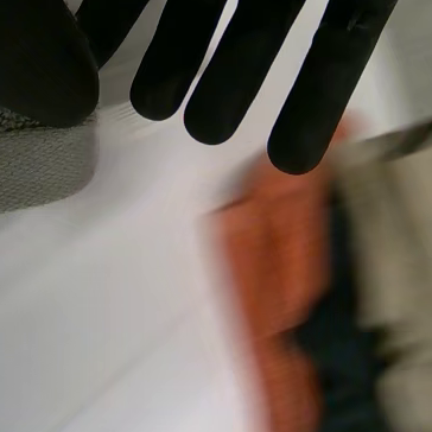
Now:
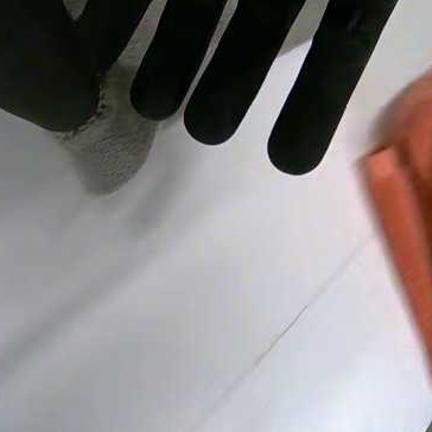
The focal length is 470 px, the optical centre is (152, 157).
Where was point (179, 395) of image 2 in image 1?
out of view
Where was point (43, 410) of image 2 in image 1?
out of view
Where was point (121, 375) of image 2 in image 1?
out of view
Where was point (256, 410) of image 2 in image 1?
out of view
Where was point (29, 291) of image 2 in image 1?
out of view
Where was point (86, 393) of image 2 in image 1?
out of view
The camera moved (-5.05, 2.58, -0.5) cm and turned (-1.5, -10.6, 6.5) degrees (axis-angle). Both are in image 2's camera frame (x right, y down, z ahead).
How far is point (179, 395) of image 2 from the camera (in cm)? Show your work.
Same point in image 1: out of view, so can't triangulate
Depth by eye ≈ 21.0 cm
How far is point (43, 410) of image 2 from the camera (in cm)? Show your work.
Same point in image 1: out of view, so can't triangulate
Depth by eye ≈ 17.9 cm
